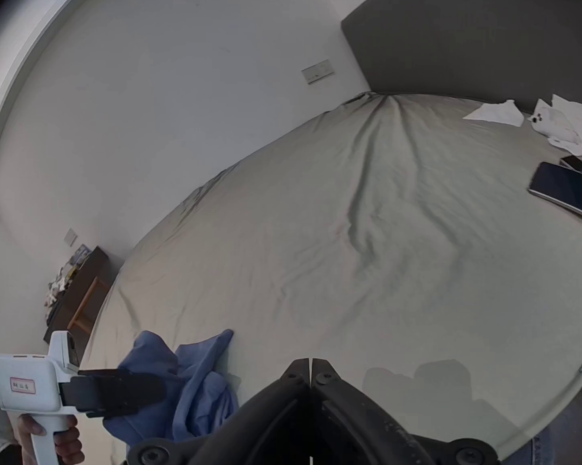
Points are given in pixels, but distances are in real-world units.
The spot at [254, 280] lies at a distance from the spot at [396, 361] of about 27.3 centimetres.
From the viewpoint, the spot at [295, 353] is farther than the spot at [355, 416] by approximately 19.3 centimetres.
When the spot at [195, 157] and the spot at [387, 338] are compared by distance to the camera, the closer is the spot at [387, 338].
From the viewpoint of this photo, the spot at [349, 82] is 120.1 centimetres away.
